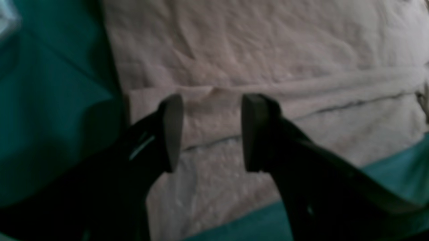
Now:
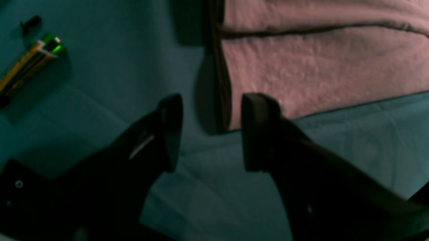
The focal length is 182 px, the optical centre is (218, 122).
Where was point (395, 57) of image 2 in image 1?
[340, 135]
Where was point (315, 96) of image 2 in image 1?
[254, 193]
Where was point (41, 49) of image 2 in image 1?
out of view
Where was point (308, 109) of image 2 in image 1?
[246, 208]
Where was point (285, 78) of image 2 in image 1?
[217, 183]
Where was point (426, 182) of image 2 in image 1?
out of view
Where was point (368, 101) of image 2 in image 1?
hidden
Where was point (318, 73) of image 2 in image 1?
hidden
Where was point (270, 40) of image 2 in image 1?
[198, 150]
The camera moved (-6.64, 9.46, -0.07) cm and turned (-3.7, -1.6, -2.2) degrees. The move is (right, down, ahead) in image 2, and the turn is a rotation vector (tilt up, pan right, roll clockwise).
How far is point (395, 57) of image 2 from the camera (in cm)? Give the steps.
Match in image 1: (340, 135)
Lens distortion: small
With the camera's turn undone = (340, 135) rotated by (3.7, 1.6, 2.2) degrees = (347, 128)
Disparity in y = 128 - 57 = 71 px
Pixels from centre = 128 - 122 = 6 px
Depth = (focal length · move down - pixels from centre · move ahead) / disparity = (182 · 9.46 - 6 · (-0.07)) / 71 = (1721.72 - (-0.42)) / 71 = 1722.14 / 71 = 24.3 cm
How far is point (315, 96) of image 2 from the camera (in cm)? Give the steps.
Match in image 1: (254, 193)
Lens distortion: small
With the camera's turn undone = (254, 193) rotated by (3.7, 1.6, 2.2) degrees = (256, 182)
Disparity in y = 182 - 96 = 86 px
Pixels from centre = 182 - 122 = 60 px
Depth = (focal length · move down - pixels from centre · move ahead) / disparity = (182 · 9.46 - 60 · (-0.07)) / 86 = (1721.72 - (-4.2)) / 86 = 1725.92 / 86 = 20.1 cm
